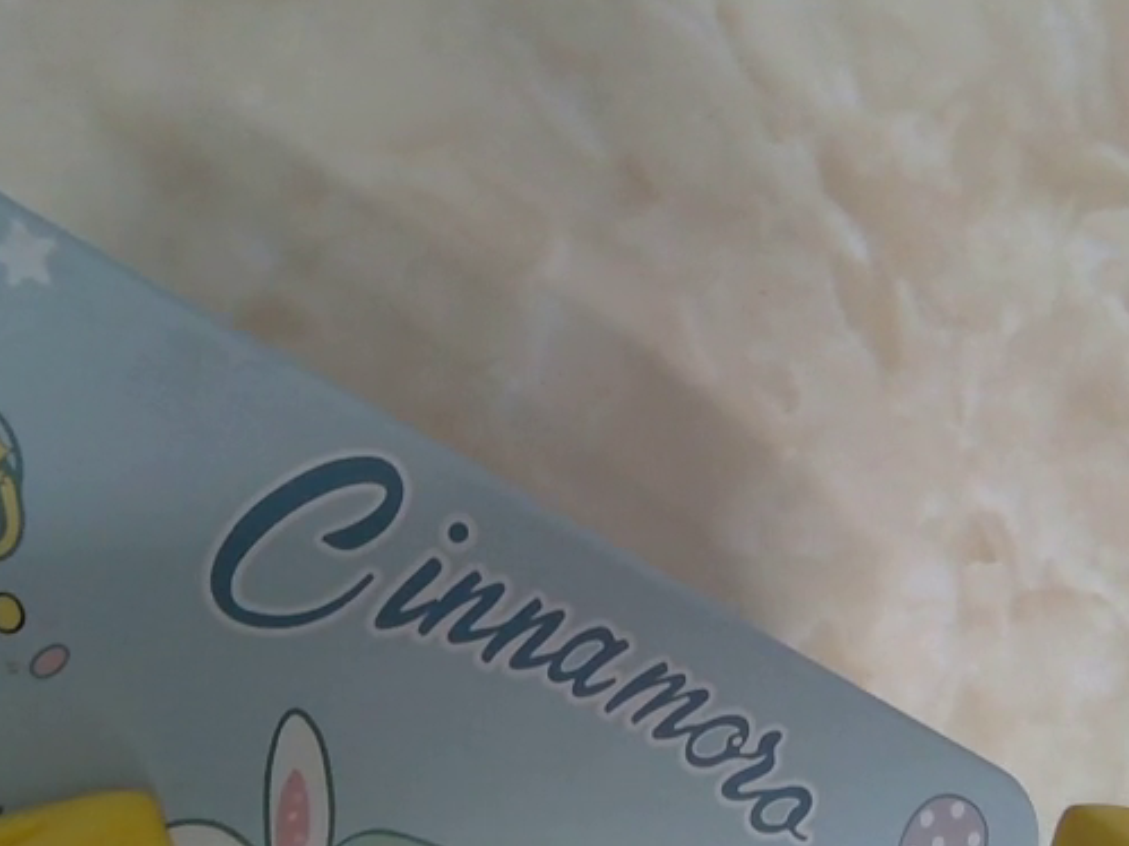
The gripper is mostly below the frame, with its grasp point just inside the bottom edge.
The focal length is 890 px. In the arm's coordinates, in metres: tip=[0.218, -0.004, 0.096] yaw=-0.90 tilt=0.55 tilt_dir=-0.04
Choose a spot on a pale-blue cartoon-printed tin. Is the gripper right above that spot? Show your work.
Pale-blue cartoon-printed tin: at (453, 715)
Where the gripper would land: (544, 780)
Offset right in the picture ~ -0.011 m
Offset up in the picture ~ 0.009 m
Picture right, in the arm's axes = (cos(yaw), sin(yaw)) = (cos(-0.90), sin(-0.90)) = (0.622, -0.783)
Picture up, in the arm's axes = (-sin(yaw), cos(yaw)) = (0.783, 0.622)
Move = offset right * picture right + offset up * picture up = -0.011 * (0.622, -0.783) + 0.009 * (0.783, 0.622) = (0.000, 0.014) m
Target = tip + move = (0.218, -0.004) + (0.000, 0.014) = (0.218, 0.010) m
Length of the move = sqrt(0.000**2 + 0.014**2) = 0.014 m
Lined up (within 0.02 m)? 0.014 < 0.02, so yes
